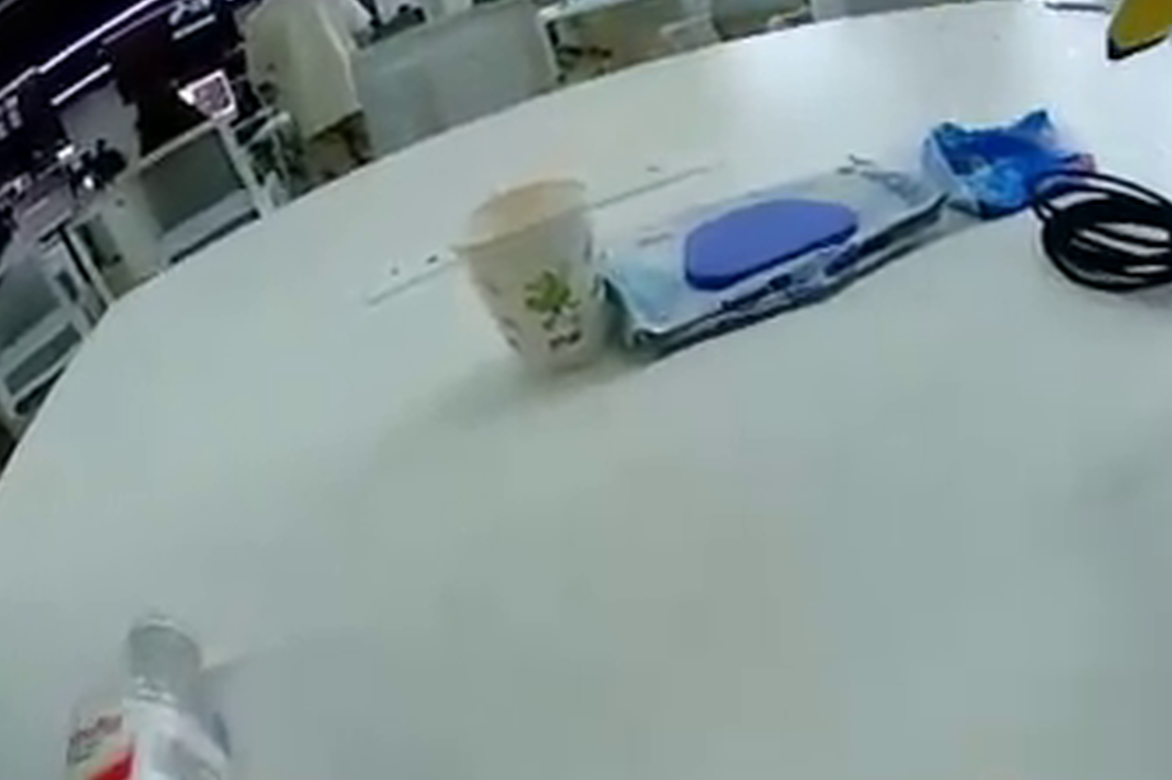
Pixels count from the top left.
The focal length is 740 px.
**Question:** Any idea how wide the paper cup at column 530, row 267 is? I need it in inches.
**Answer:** 2

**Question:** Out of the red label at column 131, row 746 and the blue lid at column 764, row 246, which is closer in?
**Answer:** red label

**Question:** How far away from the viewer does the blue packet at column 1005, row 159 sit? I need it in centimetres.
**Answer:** 43

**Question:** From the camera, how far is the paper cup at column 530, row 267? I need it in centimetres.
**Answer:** 33

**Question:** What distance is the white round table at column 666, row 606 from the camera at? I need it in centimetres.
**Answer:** 24

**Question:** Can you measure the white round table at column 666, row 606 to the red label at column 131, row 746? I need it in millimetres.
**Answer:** 181

